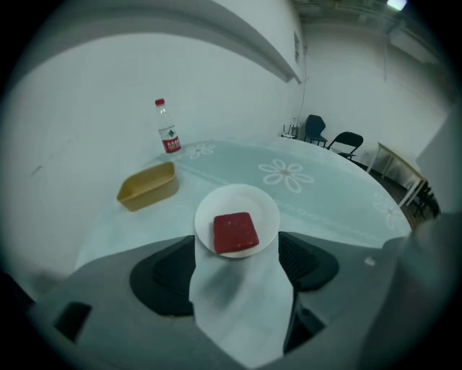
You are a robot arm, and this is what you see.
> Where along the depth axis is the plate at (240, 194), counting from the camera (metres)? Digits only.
0.236
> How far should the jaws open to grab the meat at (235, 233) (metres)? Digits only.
0.062
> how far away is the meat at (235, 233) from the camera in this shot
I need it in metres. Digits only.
0.150
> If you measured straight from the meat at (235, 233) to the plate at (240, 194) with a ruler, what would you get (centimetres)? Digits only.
10.0
